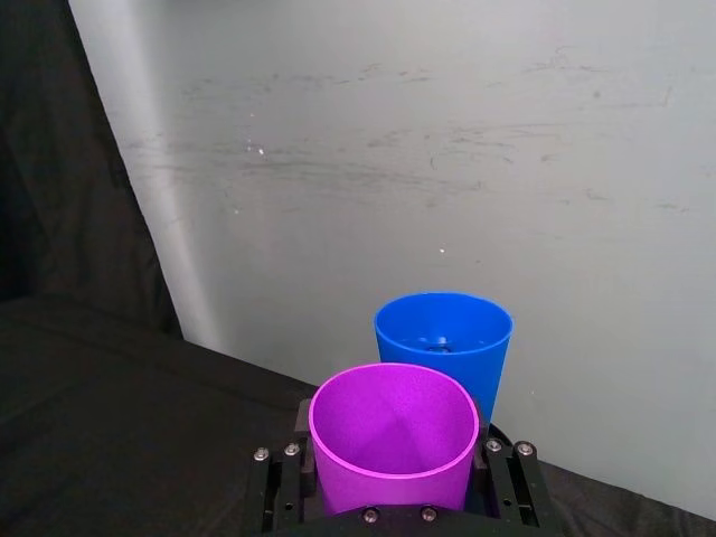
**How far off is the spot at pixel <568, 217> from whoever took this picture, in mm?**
537 mm

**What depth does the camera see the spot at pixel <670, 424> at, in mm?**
574 mm

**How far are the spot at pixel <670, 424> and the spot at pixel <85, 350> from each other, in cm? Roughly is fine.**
76 cm

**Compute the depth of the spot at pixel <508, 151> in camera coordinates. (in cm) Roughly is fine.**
54 cm

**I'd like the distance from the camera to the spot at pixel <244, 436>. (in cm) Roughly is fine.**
39 cm

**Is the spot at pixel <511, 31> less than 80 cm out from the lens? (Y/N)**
Y

